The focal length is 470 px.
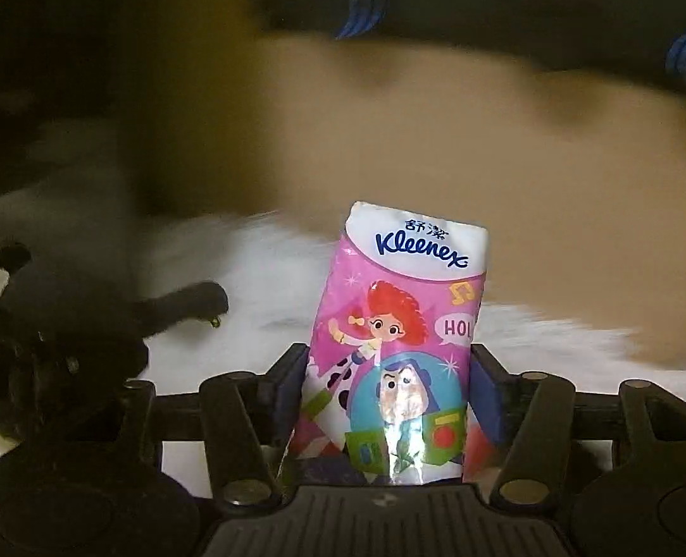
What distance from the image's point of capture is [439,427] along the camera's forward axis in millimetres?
110

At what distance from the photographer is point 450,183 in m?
0.36

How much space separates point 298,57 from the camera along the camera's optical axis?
0.36 metres

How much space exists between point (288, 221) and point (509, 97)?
8.39 inches

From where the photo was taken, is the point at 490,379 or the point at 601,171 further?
the point at 601,171

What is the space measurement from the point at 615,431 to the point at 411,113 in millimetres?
316

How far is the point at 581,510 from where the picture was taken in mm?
51

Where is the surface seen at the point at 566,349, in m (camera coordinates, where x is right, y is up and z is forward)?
(0.186, -0.062, 0.363)

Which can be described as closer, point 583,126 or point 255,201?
point 583,126

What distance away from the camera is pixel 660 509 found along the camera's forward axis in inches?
1.88

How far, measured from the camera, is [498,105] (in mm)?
315

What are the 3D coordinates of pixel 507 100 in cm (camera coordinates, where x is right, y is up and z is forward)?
(11.8, 12.9, 31.0)

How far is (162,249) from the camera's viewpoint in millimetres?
446

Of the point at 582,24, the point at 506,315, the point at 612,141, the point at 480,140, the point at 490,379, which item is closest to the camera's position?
the point at 490,379

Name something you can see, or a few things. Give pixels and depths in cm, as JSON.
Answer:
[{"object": "Kleenex tissue pack", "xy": [399, 341], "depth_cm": 11.9}]

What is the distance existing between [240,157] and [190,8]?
0.15 meters

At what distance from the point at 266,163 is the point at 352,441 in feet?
1.13

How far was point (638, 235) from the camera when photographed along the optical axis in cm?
31.4
